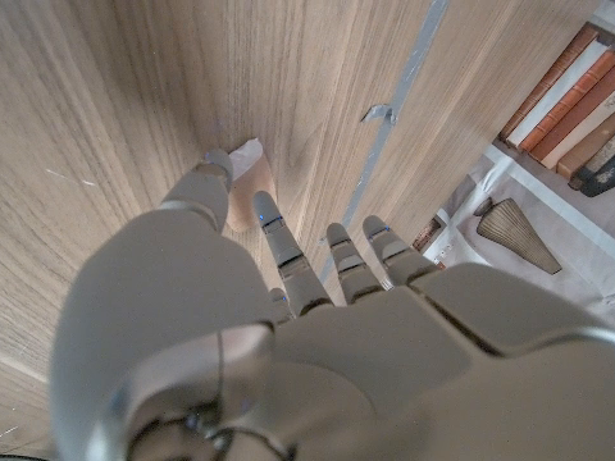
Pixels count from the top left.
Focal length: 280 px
What's the distance between point [588, 33] and point [31, 245]? I need it in cm. Answer: 55.7 cm
Looking at this photo, what's the depth of point [590, 243]? I need it in cm. Answer: 43.3 cm
How far is point [8, 331] from where the picture was taken? I need it in cm. Answer: 17.8 cm
